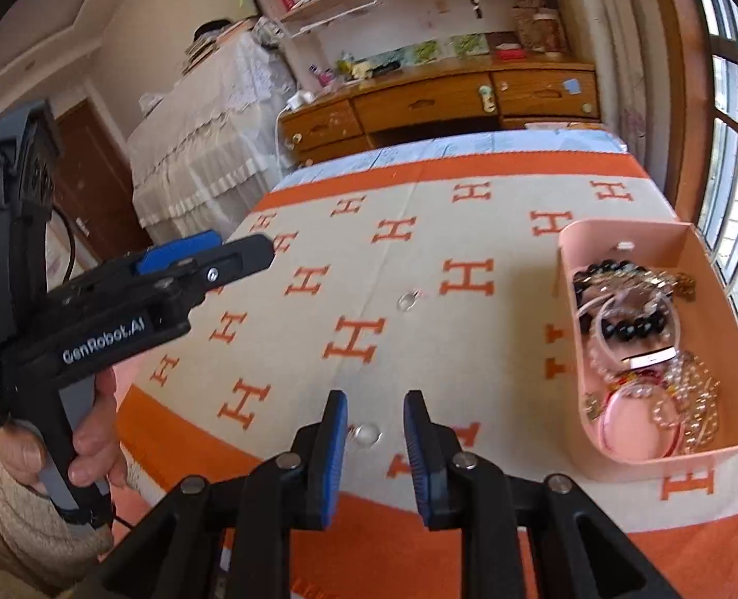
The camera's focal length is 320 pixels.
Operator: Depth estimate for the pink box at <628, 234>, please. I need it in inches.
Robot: Roughly 7.2 in.
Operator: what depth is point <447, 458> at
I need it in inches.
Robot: Roughly 3.1 in.
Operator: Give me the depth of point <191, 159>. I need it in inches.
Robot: Roughly 53.1 in.
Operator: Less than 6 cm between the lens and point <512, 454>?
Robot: No.
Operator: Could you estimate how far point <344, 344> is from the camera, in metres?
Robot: Roughly 0.263 m.
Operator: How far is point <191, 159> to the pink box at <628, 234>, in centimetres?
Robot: Roughly 175.0 cm.
